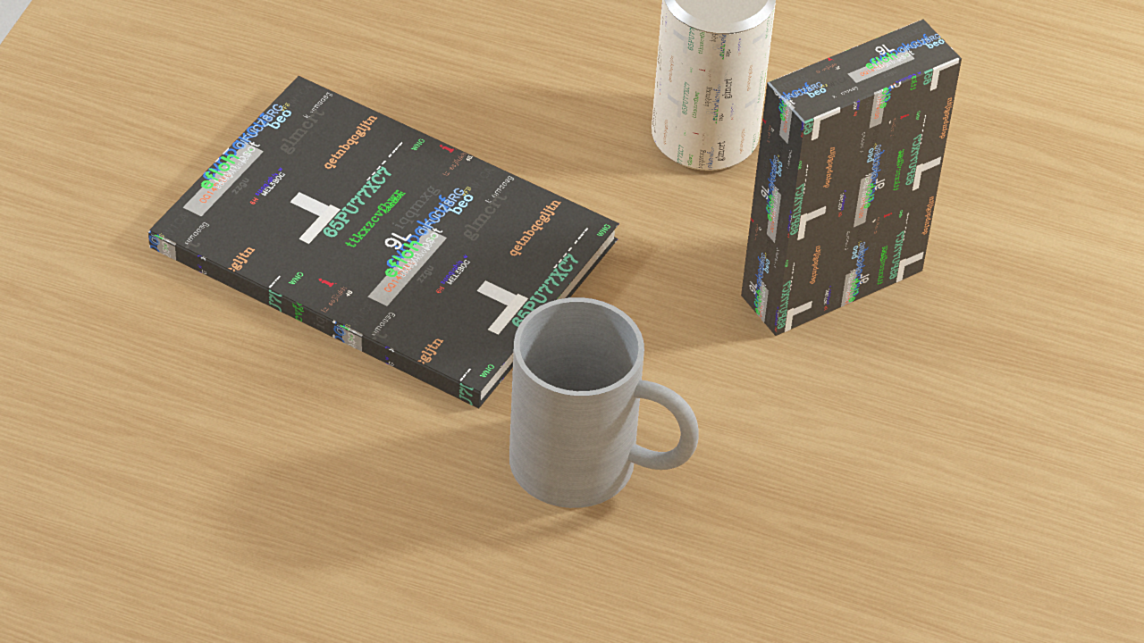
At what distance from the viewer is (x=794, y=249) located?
1768mm

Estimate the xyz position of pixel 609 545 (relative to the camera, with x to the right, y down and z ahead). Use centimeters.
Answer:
(2.0, 12.2, 171.4)

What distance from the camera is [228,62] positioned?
76.88 inches

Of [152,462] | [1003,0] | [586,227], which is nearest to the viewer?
[152,462]

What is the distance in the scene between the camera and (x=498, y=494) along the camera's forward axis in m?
1.74

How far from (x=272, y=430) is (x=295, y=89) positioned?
0.851 ft

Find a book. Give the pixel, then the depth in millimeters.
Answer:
[383,237], 1840 millimeters

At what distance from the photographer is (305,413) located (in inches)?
69.59

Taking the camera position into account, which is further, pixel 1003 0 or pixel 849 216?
pixel 1003 0

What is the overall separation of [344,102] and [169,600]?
377 millimetres

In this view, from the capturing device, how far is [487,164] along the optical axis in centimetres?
188.3

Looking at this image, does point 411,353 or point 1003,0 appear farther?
point 1003,0

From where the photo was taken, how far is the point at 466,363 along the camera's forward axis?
1.78m

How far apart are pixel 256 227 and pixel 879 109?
1.243ft

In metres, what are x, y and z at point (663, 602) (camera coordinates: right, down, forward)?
(0.049, 0.152, 1.690)

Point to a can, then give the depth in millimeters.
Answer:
(710,80), 1846 millimeters

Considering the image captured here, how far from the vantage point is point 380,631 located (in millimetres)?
1670

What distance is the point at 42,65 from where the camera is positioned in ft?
6.38

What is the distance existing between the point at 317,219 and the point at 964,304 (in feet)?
1.26
